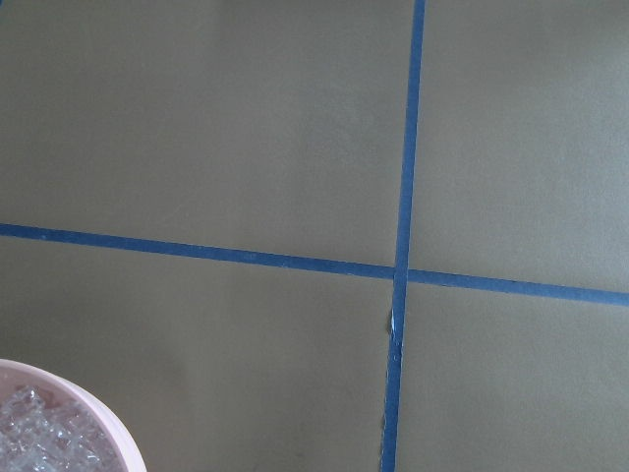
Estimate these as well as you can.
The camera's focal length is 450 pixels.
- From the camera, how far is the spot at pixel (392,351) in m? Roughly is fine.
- ~0.34 meters
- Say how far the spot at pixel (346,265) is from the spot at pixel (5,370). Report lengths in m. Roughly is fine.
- ~0.23 meters
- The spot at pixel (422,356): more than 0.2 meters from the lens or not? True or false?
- true
